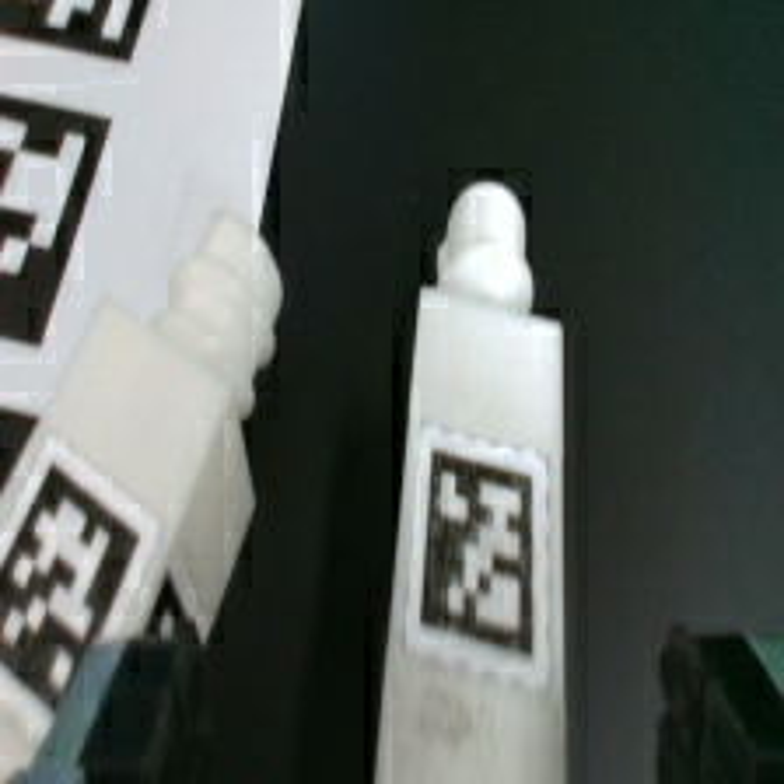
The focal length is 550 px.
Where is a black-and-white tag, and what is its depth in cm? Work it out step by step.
Position in the image: (477, 596)
Edges: (415, 550), (548, 558)
Apparent size = √((548 − 415)² + (558 − 550)²) = 133 px
Actual size ≈ 2.4 cm
Depth = focal length × actual size ÷ apparent size = 550 × 2.4 ÷ 133 = 9.9 cm
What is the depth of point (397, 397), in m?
0.149
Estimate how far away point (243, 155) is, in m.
0.173
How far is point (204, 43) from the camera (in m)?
0.188
